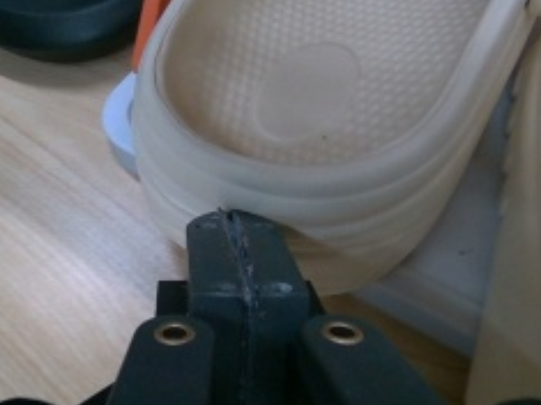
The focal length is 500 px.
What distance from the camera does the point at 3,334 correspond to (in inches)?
5.59

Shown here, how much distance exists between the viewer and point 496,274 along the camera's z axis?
145 mm

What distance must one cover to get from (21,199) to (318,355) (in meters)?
0.140

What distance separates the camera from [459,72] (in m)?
0.110

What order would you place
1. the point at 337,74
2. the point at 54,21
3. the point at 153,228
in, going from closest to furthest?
1. the point at 337,74
2. the point at 153,228
3. the point at 54,21

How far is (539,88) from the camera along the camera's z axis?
17.1 cm

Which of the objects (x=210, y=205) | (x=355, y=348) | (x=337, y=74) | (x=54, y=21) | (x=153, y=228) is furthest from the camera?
(x=54, y=21)

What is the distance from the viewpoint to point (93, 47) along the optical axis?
19.4 centimetres

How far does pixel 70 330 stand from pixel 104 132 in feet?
0.256

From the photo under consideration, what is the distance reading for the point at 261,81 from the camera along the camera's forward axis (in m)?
0.135

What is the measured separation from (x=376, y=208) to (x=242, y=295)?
43 millimetres

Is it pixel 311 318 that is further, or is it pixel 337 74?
pixel 337 74

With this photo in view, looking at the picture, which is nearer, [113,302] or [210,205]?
[210,205]

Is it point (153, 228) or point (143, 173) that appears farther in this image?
point (153, 228)

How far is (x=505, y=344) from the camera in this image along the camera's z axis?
0.383ft

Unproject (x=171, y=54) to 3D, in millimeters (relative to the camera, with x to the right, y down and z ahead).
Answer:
(-23, -34, 114)

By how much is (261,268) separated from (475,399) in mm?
66

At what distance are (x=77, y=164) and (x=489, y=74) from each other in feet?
0.434

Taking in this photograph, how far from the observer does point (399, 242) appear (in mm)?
125

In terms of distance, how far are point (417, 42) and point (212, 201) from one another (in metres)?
0.075

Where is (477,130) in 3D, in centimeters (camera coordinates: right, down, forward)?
(4.5, -1.6, 12.2)

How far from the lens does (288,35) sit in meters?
0.142

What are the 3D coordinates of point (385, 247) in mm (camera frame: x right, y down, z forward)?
(25, 10, 119)
